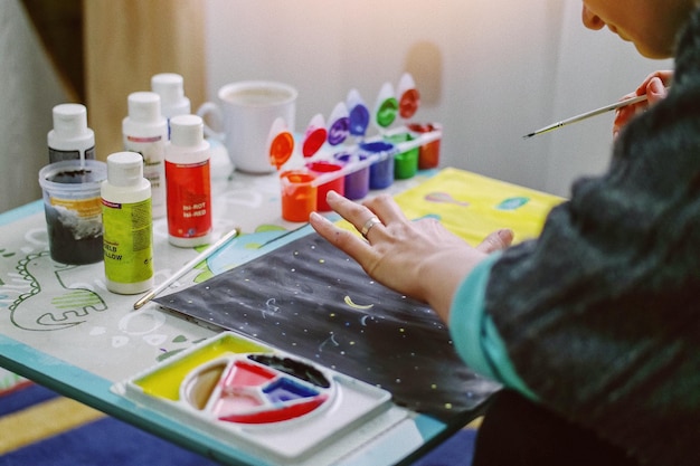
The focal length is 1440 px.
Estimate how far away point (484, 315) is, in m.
0.870
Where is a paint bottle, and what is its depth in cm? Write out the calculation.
Pixel: (128, 225)
Opposite edges: (124, 152), (130, 293)
Apparent size = sqrt((130 - 124)^2 + (293 - 152)^2) = 141 px
Physical size: about 10.5 cm
Distance = focal length * physical size / apparent size = 1440 * 10.5 / 141 = 107.2 cm
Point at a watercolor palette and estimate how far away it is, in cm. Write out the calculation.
Pixel: (258, 397)
Opposite edges: (117, 383), (399, 419)
Apparent size = sqrt((399 - 117)^2 + (419 - 383)^2) = 284 px
Physical size: about 18.6 cm
Distance = focal length * physical size / apparent size = 1440 * 18.6 / 284 = 94.3 cm
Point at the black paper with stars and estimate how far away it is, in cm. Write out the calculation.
Pixel: (340, 323)
Opposite edges: (155, 300), (494, 387)
Apparent size = sqrt((494 - 155)^2 + (387 - 300)^2) = 350 px
Physical size: about 25.3 cm
Distance = focal length * physical size / apparent size = 1440 * 25.3 / 350 = 104.1 cm
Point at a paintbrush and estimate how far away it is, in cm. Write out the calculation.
Pixel: (587, 115)
Opposite edges: (522, 136), (645, 95)
Apparent size = sqrt((645 - 522)^2 + (136 - 95)^2) = 130 px
Physical size: about 10.7 cm
Distance = focal length * physical size / apparent size = 1440 * 10.7 / 130 = 118.5 cm
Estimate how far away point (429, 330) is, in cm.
103.8
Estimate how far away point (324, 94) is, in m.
1.703
